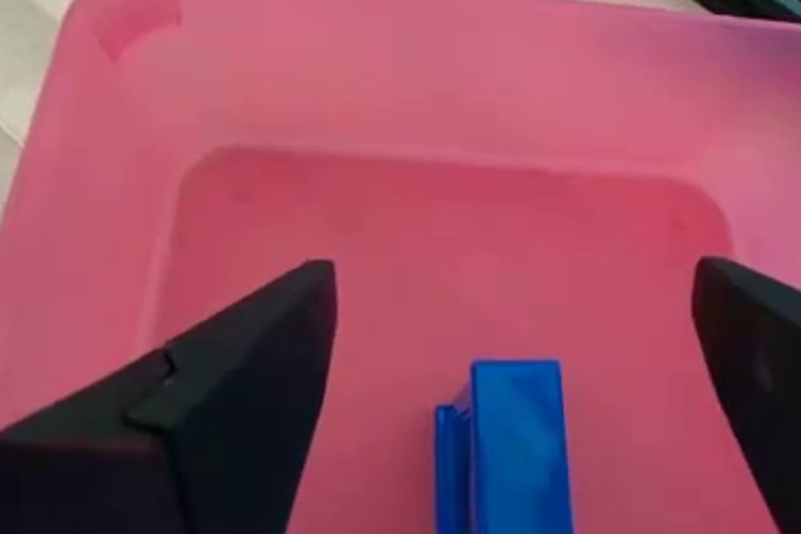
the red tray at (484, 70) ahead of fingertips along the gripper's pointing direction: 7.6 cm
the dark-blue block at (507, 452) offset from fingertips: left: 0.3 cm / down: 2.8 cm / back: 0.6 cm
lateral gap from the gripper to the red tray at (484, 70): left: 0.4 cm
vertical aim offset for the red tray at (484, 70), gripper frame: up: 1.8 cm
